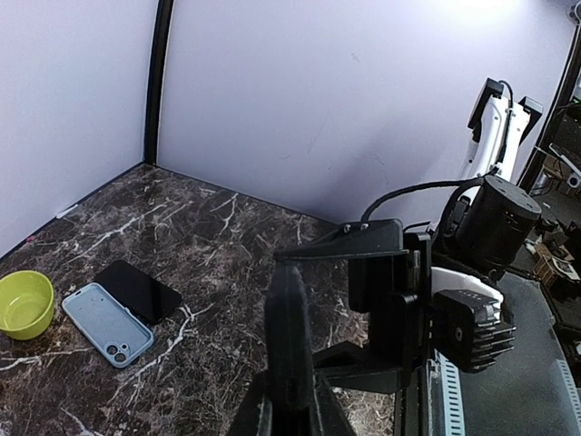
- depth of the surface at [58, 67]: 44 cm
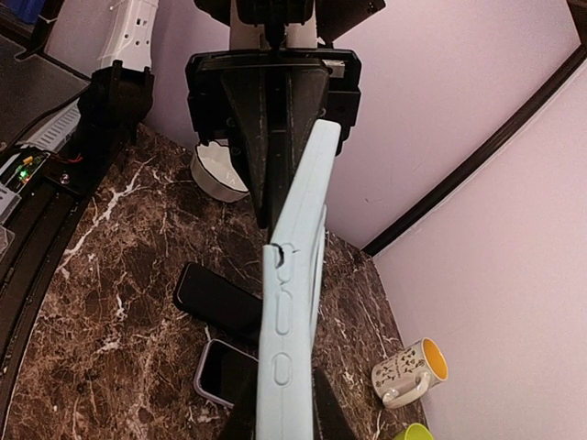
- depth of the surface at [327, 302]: 59 cm
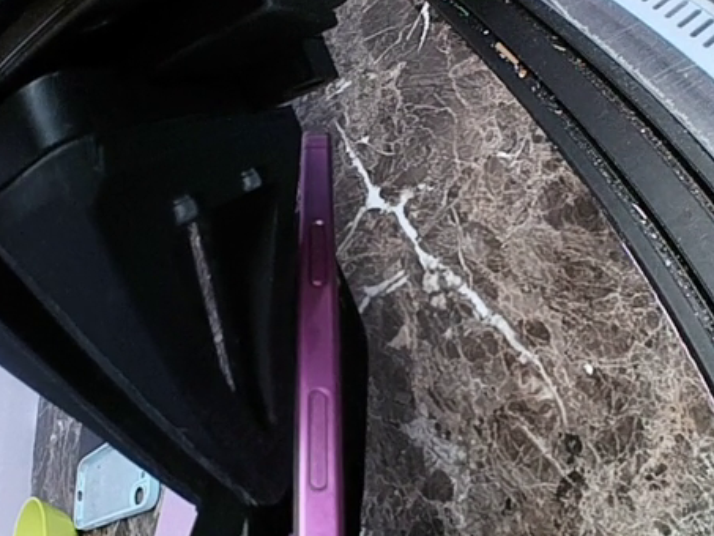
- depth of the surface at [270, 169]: 10 cm
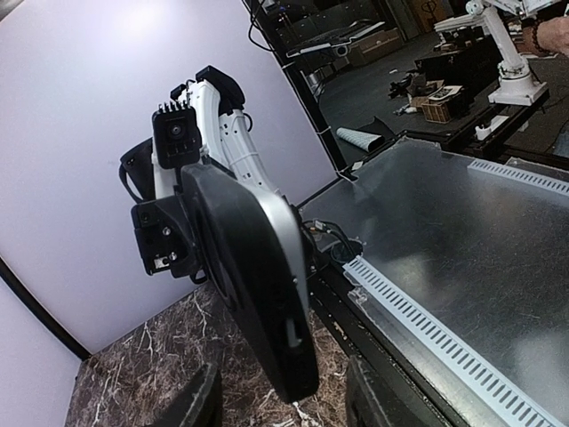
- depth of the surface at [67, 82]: 59 cm
